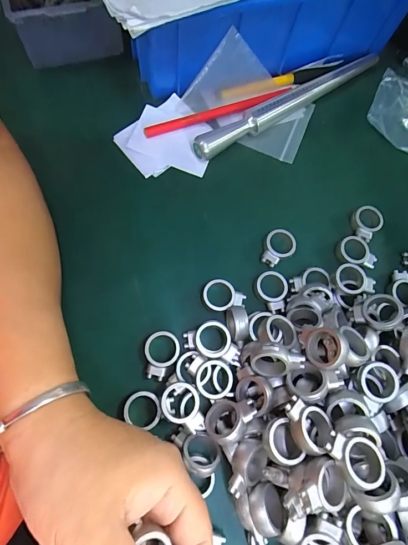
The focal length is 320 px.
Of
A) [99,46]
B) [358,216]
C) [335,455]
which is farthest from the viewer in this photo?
[99,46]

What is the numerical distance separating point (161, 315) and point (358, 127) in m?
0.268

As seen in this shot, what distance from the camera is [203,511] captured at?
0.519 ft

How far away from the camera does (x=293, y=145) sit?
309mm

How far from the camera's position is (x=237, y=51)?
281 mm

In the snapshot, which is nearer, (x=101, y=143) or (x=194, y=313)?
(x=194, y=313)

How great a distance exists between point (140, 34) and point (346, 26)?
7.94 inches

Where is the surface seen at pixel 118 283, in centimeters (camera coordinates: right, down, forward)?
(-7.0, 0.9, 25.9)

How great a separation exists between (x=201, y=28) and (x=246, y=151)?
10.2 centimetres

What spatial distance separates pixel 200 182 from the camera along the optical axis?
29.3 cm

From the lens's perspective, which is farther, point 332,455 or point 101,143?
point 101,143

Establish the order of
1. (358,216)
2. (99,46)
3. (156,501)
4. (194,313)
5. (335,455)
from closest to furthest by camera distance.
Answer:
1. (156,501)
2. (335,455)
3. (194,313)
4. (358,216)
5. (99,46)

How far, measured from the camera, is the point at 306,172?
1.001ft

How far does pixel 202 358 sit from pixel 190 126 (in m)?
0.213

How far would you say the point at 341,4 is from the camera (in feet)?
0.915

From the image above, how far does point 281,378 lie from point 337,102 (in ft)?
0.923

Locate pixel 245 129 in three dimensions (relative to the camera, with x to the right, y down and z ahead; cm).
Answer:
(3.9, -13.3, 29.6)

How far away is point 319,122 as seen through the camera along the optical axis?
32.3 cm

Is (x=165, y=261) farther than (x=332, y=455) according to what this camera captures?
Yes

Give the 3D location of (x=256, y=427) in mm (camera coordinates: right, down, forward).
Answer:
(34, 101, 208)

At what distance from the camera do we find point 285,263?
0.272m

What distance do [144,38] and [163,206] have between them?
12.7cm

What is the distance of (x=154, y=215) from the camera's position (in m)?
0.285
